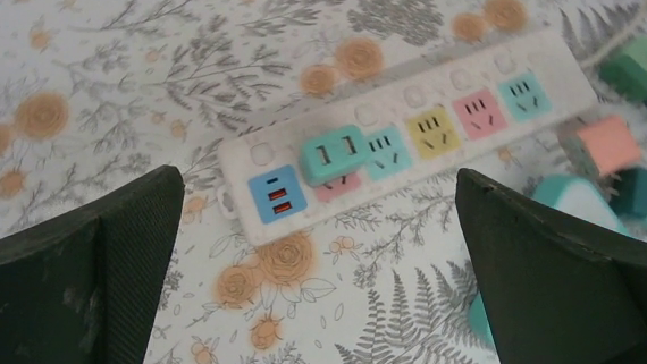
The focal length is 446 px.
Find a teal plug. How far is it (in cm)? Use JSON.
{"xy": [333, 153], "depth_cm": 28.2}
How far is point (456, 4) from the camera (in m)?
0.41
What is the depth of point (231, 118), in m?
0.36
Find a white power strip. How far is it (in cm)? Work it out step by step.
Location: (460, 80)
Endpoints: (229, 199), (578, 66)
Size in pixels = sqrt((578 - 229)^2 + (199 - 66)^2) = 373 px
Actual size ≈ 30.0 cm
Depth = focal length * actual size / size in pixels = 446 * 30.0 / 373 = 35.9 cm
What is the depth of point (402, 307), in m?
0.33
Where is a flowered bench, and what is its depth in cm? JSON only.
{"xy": [125, 17], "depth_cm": 38.0}
